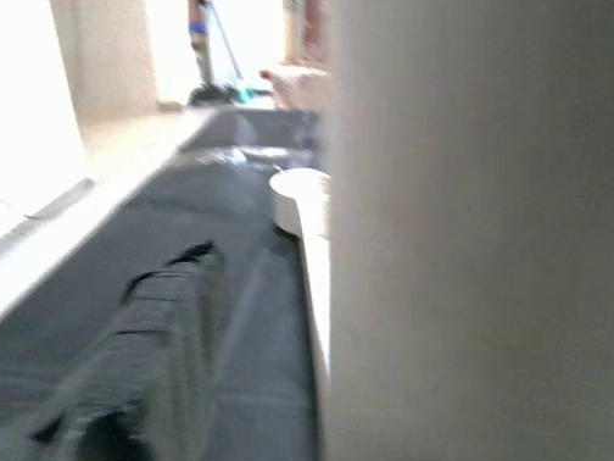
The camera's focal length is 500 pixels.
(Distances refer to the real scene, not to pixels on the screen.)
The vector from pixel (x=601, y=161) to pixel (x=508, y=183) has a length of 13 mm.
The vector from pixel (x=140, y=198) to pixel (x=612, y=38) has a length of 460 mm.
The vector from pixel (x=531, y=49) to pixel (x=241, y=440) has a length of 216 mm.
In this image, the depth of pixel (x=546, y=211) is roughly 73 mm.
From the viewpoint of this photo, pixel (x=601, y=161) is 67 mm away.
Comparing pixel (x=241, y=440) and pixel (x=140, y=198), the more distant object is pixel (x=140, y=198).
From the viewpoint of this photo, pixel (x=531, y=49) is 64 mm away.
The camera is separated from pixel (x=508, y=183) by 73 mm.
